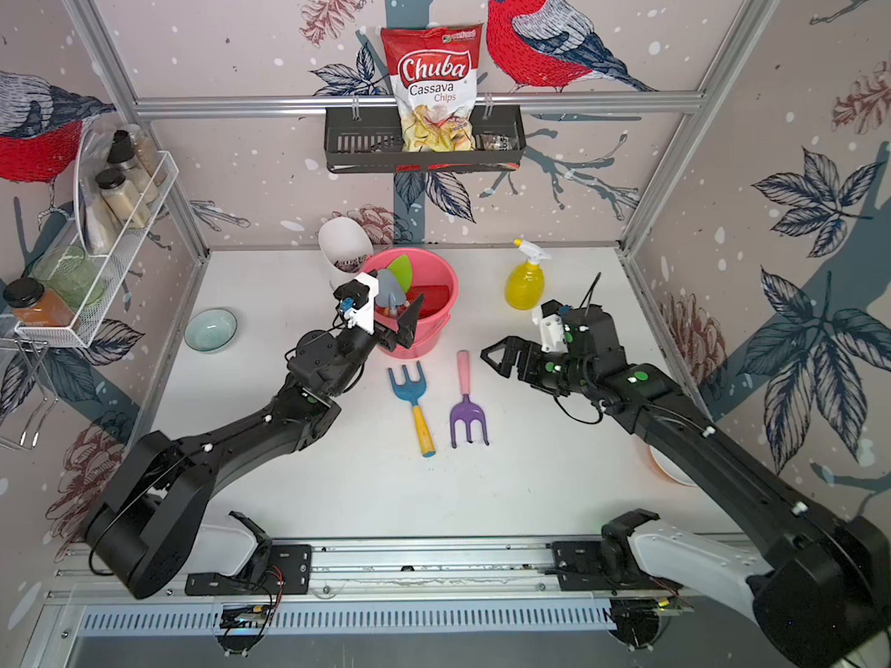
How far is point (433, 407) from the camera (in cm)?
93.5
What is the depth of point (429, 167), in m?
0.918
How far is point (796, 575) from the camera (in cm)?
39.1
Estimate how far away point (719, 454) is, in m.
0.476
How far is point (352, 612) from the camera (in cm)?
71.6
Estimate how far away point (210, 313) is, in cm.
103.4
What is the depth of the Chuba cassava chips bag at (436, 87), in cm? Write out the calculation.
Endpoints: (393, 87), (478, 87)
Physical span ≈ 16.1 cm
Apparent span = 478 − 393 = 85 px
Focal length ≈ 450 px
Depth = focal length × physical span / apparent span = 450 × 16.1 / 85 = 85.2 cm
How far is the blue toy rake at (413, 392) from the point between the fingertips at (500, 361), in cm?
21.5
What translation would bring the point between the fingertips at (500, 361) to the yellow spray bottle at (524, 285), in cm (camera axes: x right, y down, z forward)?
13.3, -13.6, 30.5
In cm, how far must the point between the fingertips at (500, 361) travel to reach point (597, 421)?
19.6
